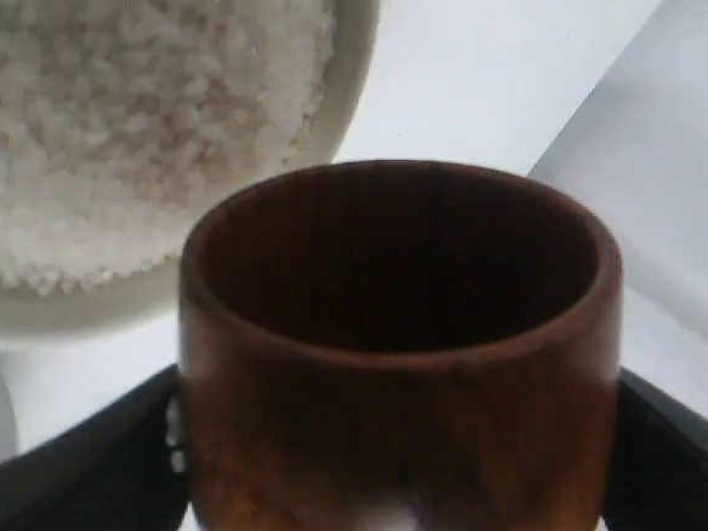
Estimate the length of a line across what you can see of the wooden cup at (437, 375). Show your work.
Physical span: about 6.3 cm
Edge pixels: (181, 375), (616, 375)
Span in the image = 616 - 181 = 435 px
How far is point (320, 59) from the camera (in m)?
0.158
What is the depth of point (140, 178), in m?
0.148
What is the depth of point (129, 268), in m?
0.157
